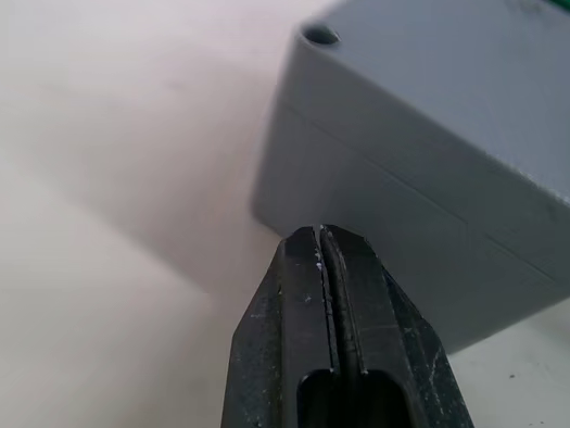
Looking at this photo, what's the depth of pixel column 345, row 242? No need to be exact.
I'd estimate 86 millimetres.
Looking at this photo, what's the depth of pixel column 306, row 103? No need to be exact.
I'd estimate 83 millimetres.
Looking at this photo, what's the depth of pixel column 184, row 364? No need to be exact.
I'd estimate 95 millimetres.
